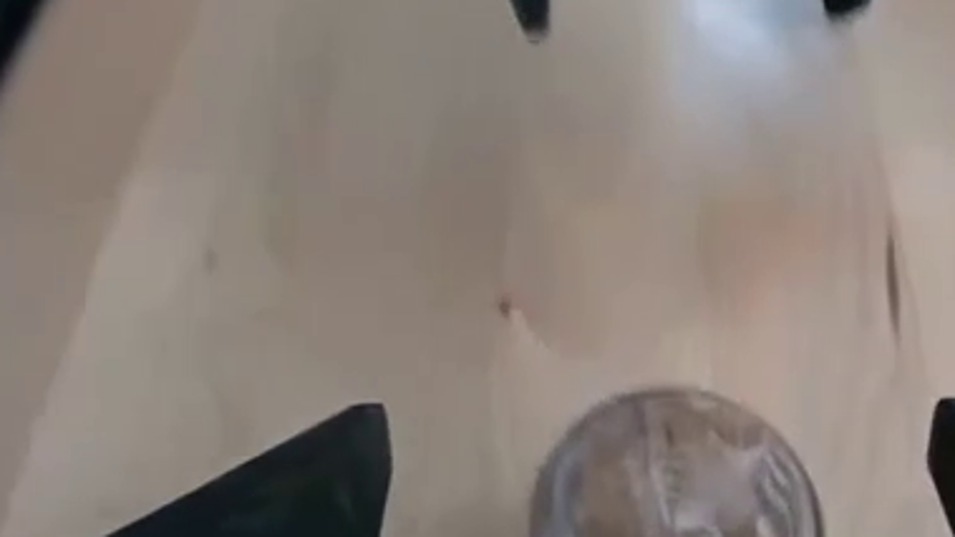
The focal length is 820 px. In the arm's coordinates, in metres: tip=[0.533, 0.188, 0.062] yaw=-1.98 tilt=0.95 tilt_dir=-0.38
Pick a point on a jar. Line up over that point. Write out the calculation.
Jar: pixel (679, 513)
Spot straight below the gripper: (657, 447)
Error right in the picture: about 0.003 m
Error up in the picture: about -0.009 m
Picture right, in the arm's axes = (cos(yaw), sin(yaw)) = (cos(-1.98), sin(-1.98)) = (-0.398, -0.917)
Picture up, in the arm's axes = (-sin(yaw), cos(yaw)) = (0.917, -0.398)
Move = error right * picture right + error up * picture up = 0.003 * (-0.398, -0.917) + (-0.009) * (0.917, -0.398) = (-0.009, 0.001) m
New position = tip + move = (0.533, 0.188) + (-0.009, 0.001) = (0.524, 0.189) m
Length of the move = sqrt((-0.009)^2 + 0.001^2) = 0.009 m
Lined up before the move (within 0.02 m)? 0.009 < 0.02, so yes
